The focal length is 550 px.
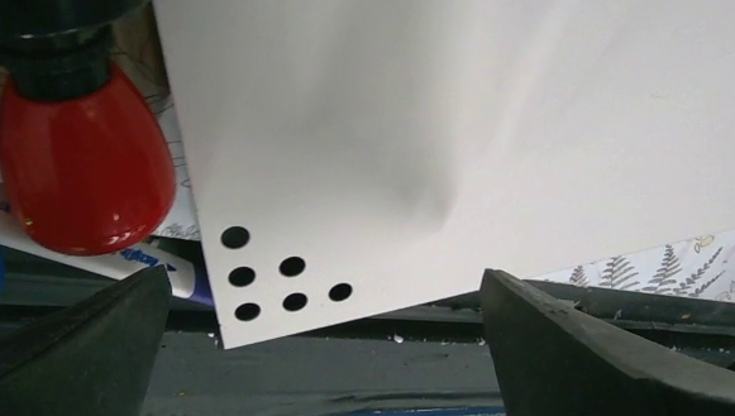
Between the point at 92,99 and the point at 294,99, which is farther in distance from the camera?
the point at 294,99

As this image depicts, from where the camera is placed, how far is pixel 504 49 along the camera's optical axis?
0.457 feet

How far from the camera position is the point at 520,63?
0.143m

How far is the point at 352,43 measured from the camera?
0.124 m

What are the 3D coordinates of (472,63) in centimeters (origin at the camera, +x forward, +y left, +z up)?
(13.8, -2.6, 3.6)

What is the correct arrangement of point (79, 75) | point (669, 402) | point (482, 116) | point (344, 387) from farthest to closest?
point (344, 387)
point (482, 116)
point (79, 75)
point (669, 402)

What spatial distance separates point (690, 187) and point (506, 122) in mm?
92

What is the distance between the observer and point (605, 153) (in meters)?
0.175

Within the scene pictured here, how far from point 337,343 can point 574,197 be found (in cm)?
11.0

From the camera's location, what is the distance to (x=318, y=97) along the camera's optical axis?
13.0cm

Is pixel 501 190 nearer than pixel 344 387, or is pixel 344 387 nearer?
pixel 501 190

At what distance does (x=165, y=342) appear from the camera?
0.189m

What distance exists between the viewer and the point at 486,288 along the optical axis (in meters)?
0.140

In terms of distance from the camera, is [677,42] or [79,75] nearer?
[79,75]

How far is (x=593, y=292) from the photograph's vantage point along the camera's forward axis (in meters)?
0.281

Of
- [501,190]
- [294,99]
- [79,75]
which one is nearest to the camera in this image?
[79,75]

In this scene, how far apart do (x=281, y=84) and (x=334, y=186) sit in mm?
34

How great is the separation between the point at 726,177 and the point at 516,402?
142 millimetres

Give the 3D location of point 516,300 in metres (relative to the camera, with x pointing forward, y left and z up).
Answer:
(0.119, -0.032, -0.020)

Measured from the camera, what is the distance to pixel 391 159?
0.149 m

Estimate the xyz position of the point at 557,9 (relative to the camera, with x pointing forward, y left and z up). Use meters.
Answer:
(0.137, -0.047, 0.049)

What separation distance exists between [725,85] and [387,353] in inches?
6.36

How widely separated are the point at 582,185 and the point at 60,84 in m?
0.154
